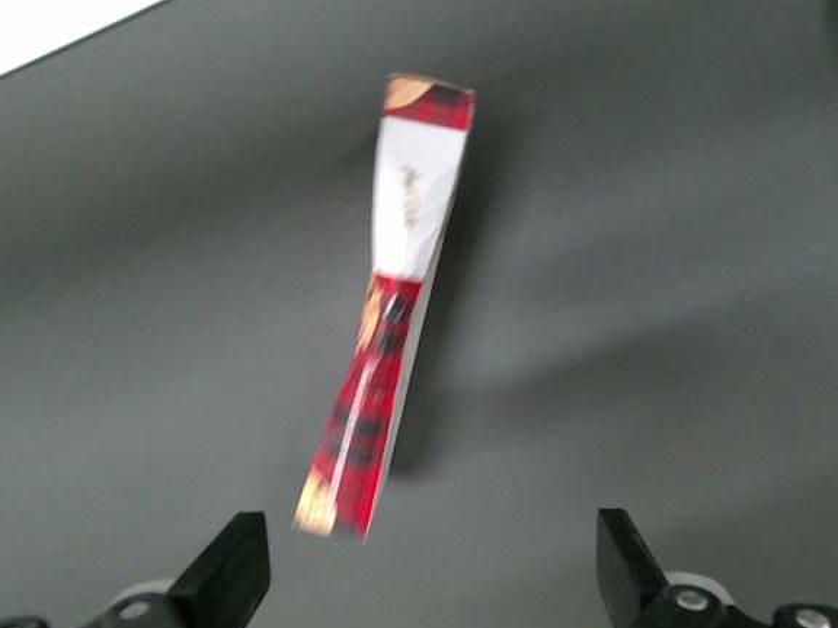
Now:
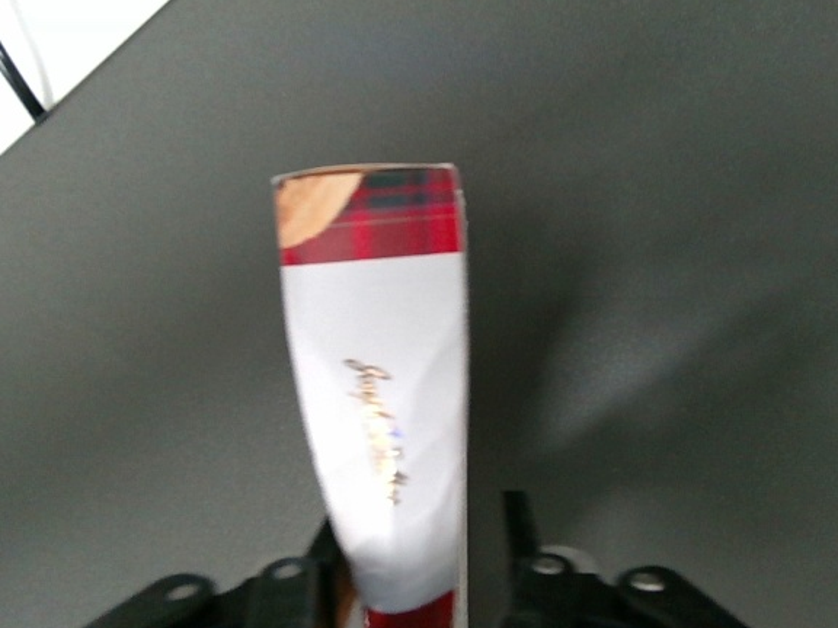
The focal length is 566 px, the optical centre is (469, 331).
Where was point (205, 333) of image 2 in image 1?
[301, 147]
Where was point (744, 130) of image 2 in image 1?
[635, 115]
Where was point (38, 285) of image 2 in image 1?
[195, 87]
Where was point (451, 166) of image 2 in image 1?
[473, 91]
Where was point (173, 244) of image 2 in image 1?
[293, 86]
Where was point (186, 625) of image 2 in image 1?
on the gripper
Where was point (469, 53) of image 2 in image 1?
[501, 23]
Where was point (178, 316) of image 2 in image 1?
[286, 131]
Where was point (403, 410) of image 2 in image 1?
[440, 192]
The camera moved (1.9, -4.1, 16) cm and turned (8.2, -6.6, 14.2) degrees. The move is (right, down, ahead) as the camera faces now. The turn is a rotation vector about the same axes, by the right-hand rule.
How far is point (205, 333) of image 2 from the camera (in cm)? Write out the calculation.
Match in image 1: (301, 147)
Lens distortion: small
Without the rotation = (301, 147) rotated by (-8.2, 6.6, -14.2) degrees = (346, 272)
Parallax in x = 346 − 205 = 141 px
Pixels from centre = 346 − 469 = -123 px
Depth = (focal length × move right − pixels from centre × move ahead) ÷ parallax = (566 × 1.9 − (-123) × 16) ÷ 141 = (1075.4 − (-1968)) ÷ 141 = 3043.4 ÷ 141 = 21.6 cm
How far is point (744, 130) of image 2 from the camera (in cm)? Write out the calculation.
Match in image 1: (635, 115)
Lens distortion: small
Without the rotation = (635, 115) rotated by (-8.2, 6.6, -14.2) degrees = (649, 156)
Parallax in x = 649 − 744 = -95 px
Pixels from centre = 649 − 469 = 180 px
Depth = (focal length × move right − pixels from centre × move ahead) ÷ parallax = (566 × 1.9 − 180 × 16) ÷ (-95) = (1075.4 − 2880) ÷ (-95) = -1804.6 ÷ (-95) = 19.0 cm
